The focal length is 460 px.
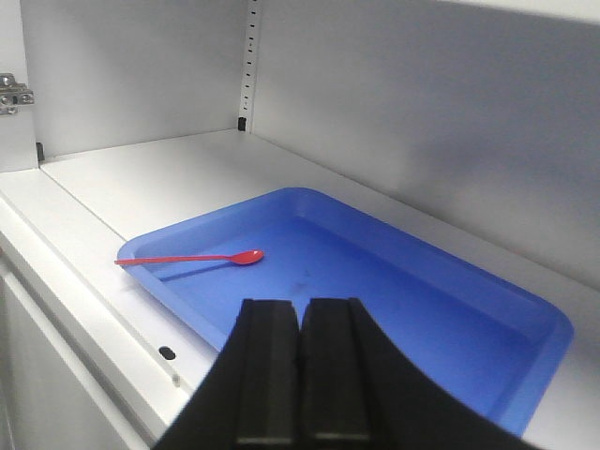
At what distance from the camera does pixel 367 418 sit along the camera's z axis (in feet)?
0.250

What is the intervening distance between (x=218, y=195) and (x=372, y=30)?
0.303m

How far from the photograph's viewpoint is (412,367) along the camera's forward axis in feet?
0.275

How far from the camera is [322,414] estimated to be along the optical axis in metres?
0.077

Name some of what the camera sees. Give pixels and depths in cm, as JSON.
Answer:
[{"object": "door hinge", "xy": [12, 94], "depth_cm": 51.5}, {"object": "red spoon", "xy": [202, 258], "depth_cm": 42.5}]

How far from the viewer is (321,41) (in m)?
0.685

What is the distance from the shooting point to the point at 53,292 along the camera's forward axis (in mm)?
396

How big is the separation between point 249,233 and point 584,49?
39.3cm

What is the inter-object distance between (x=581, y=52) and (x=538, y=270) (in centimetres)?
23.8

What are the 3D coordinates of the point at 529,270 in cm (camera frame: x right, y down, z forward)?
(25.9, 6.7, 52.9)

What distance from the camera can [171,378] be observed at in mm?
328

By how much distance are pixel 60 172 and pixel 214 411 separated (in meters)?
0.587

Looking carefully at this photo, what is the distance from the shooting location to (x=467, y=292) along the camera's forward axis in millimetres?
446

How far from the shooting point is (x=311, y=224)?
21.38 inches

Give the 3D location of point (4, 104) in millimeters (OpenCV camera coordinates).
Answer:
(-327, -118, 513)

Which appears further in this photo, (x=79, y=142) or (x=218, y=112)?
(x=218, y=112)

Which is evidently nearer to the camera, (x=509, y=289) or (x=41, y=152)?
(x=509, y=289)

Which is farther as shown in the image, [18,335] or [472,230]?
[472,230]
